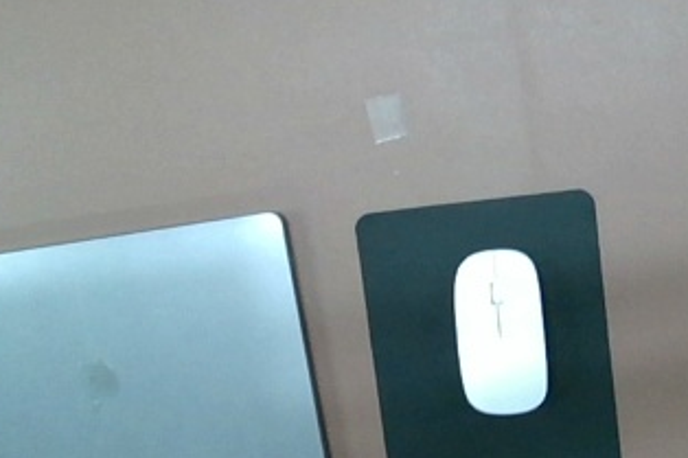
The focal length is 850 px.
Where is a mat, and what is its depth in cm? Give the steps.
Location: (494, 452)
Edges: (375, 362), (608, 336)
Apparent span = √((608 − 375)² + (362 − 336)²) = 234 px
Actual span ≈ 16.2 cm
Distance from the camera = focal length × actual span ÷ apparent span = 850 × 16.2 ÷ 234 = 58.8 cm
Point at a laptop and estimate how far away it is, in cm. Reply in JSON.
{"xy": [110, 375], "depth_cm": 60.4}
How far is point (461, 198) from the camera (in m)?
0.575
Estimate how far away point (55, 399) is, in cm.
61.1
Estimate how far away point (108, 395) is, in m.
0.606
